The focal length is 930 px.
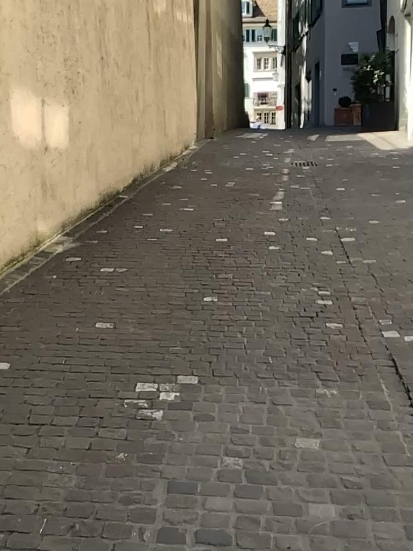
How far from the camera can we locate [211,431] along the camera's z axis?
3739 millimetres

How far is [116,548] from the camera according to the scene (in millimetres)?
2828

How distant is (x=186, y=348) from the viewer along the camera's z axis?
15.7 ft

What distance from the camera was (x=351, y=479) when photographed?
11.0ft

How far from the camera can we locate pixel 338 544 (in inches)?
114

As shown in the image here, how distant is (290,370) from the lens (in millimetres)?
4480

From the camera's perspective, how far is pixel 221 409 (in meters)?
3.97
